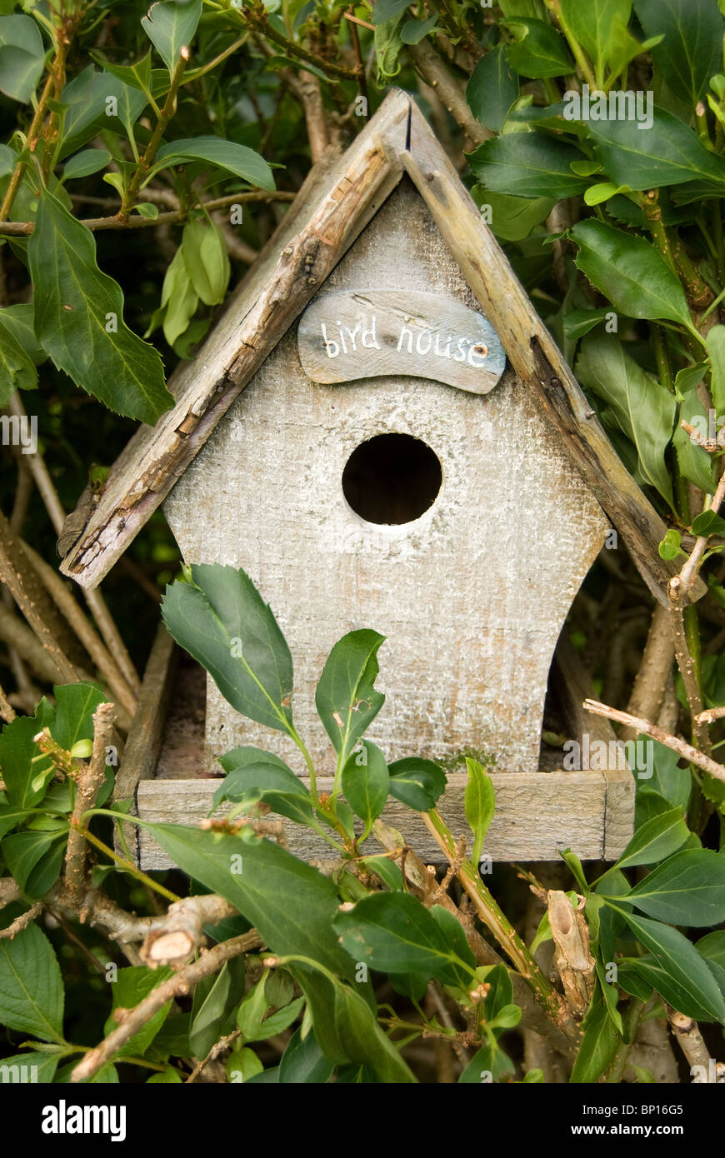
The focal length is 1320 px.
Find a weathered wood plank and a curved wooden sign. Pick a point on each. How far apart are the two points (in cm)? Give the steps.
Weathered wood plank: pixel (531, 349), depth ~ 40.7 cm
Curved wooden sign: pixel (397, 338), depth ~ 41.9 cm
Difference in the image plane ~ 4.1 cm
Depth difference = 41.9 - 40.7 = 1.2 cm
Total distance = sqrt(difference in the image plane**2 + depth difference**2) = sqrt(4.1**2 + 1.2**2) = 4.3 cm
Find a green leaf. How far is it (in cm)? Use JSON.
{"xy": [88, 317], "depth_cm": 40.9}
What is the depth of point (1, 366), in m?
0.430
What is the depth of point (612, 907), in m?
0.403
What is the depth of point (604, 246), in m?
0.418
